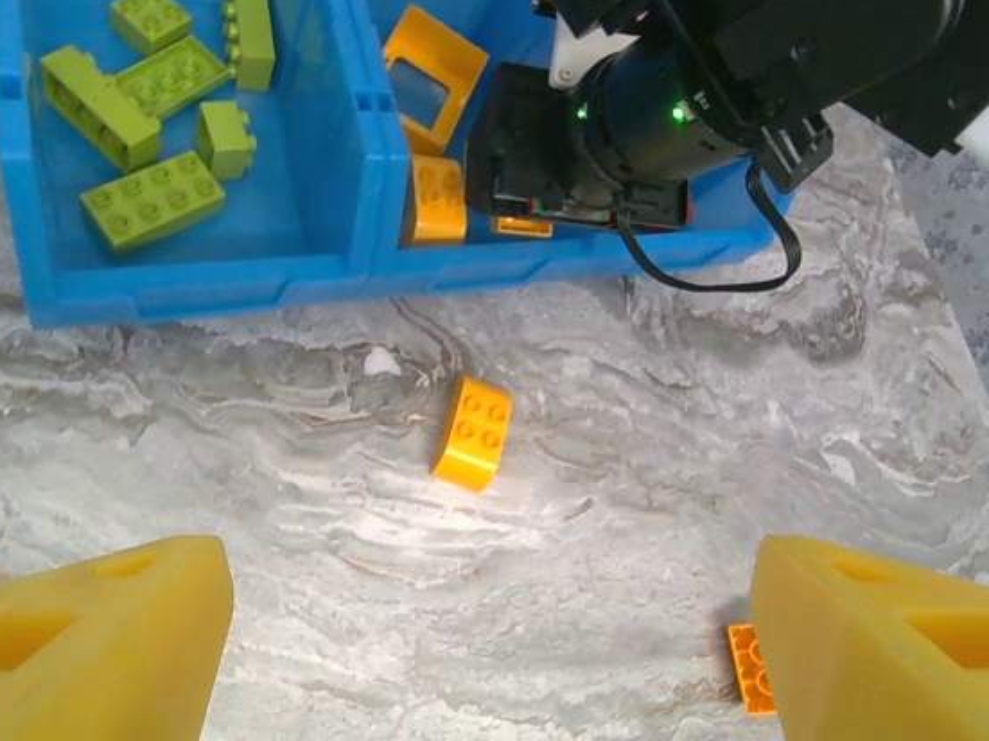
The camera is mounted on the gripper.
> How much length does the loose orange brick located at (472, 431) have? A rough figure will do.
60 mm
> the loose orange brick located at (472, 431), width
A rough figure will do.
34 mm
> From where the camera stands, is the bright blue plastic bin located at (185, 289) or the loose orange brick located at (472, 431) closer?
the bright blue plastic bin
